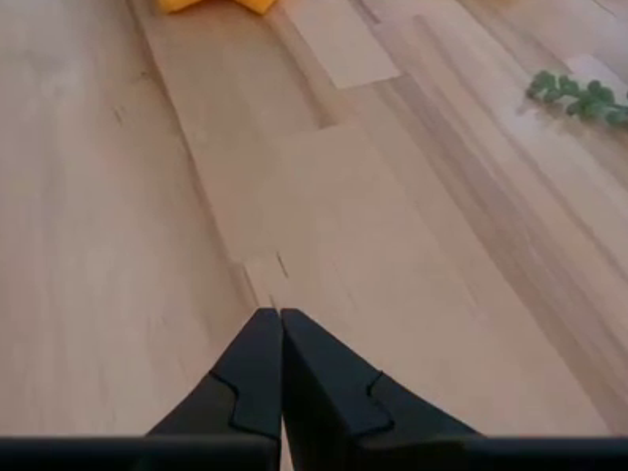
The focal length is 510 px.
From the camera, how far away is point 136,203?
0.240m

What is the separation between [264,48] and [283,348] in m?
0.268

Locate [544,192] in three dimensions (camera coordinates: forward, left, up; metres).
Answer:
(0.272, -0.112, 0.021)

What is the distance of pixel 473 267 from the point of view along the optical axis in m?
0.241

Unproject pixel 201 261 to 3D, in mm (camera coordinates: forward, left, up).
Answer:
(225, 50, -12)

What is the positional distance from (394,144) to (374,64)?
0.067m

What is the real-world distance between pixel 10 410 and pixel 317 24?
28.1 cm

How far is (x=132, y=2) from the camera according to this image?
1.093 feet

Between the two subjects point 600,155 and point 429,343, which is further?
point 600,155

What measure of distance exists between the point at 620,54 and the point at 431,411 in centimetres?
35.2

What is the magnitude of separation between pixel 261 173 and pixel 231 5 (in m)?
0.150

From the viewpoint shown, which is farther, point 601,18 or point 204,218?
point 601,18

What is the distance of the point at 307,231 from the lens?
24.1 centimetres

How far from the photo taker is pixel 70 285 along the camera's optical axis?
0.210 metres

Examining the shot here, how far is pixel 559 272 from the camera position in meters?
0.245

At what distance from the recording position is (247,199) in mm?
248

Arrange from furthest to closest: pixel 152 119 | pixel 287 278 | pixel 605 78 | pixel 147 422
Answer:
pixel 605 78 → pixel 152 119 → pixel 287 278 → pixel 147 422

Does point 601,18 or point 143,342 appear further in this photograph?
point 601,18

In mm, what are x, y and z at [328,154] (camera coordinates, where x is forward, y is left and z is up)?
(271, -6, 42)

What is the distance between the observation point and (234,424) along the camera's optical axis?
0.197 feet

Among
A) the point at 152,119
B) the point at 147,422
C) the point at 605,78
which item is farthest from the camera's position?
the point at 605,78

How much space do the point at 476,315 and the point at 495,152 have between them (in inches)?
3.91

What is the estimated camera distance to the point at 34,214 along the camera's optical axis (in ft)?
0.751
